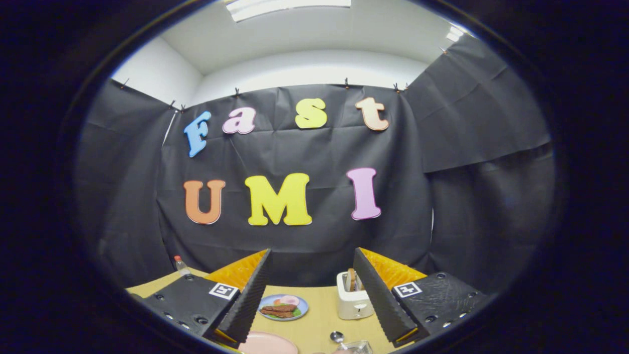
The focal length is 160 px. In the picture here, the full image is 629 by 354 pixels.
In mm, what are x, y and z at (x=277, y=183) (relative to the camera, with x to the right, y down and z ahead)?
(-196, 37, 833)

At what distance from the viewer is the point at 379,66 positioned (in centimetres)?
114.1

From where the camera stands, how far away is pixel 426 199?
0.742 m

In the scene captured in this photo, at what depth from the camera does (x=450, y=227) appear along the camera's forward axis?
0.561m

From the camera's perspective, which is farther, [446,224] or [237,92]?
[237,92]

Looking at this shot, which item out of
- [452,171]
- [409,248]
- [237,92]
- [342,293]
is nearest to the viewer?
[342,293]

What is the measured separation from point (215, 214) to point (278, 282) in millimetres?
563

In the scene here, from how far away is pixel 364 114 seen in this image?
0.935 metres

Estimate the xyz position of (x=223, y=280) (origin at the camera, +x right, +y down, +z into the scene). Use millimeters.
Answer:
(-60, 76, 70)

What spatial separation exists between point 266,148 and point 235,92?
75.7 cm

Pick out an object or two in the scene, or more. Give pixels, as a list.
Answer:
- plate [270,345]
- spoon [337,337]

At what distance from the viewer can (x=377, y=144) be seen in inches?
34.21

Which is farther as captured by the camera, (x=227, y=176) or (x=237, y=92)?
(x=237, y=92)

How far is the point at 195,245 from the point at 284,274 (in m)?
0.592

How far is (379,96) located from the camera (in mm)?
982

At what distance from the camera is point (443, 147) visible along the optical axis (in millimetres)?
626

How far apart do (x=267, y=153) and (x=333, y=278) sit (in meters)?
0.880

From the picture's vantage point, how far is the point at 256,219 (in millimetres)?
782
